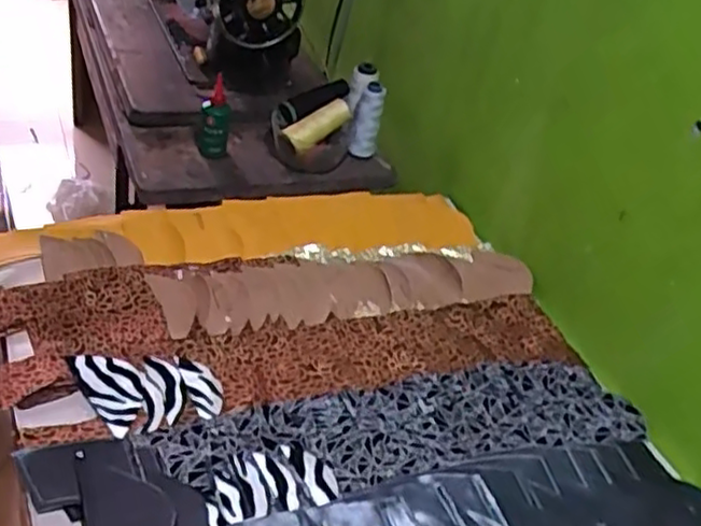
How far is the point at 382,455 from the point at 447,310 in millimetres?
240

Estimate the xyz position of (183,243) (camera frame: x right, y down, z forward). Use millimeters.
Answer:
(-203, -24, 887)

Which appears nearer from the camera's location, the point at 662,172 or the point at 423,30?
the point at 662,172

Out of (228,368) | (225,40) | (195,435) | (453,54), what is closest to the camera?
(195,435)

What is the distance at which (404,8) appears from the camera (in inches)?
47.51

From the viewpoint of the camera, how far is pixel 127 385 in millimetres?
709

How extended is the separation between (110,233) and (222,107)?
28.2 centimetres

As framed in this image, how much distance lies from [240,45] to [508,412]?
2.398 feet

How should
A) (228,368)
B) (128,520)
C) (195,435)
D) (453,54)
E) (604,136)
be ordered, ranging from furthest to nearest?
(453,54), (604,136), (228,368), (195,435), (128,520)

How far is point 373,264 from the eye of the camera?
2.991 ft

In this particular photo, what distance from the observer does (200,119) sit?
105.2cm

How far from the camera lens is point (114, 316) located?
0.78m

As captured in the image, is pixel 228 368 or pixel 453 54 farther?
pixel 453 54

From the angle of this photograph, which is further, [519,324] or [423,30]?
[423,30]

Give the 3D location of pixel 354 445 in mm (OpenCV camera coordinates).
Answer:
(3, 171, 698)

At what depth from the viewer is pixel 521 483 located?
695 millimetres

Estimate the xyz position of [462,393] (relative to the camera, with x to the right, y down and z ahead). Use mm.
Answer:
(113, 132, 772)

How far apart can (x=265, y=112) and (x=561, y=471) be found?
2.455ft

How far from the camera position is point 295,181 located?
109.9 cm

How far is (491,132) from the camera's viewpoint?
3.387 feet

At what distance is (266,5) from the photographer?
1201mm

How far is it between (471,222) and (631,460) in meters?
0.40

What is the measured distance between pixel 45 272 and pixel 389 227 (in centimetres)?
45.7
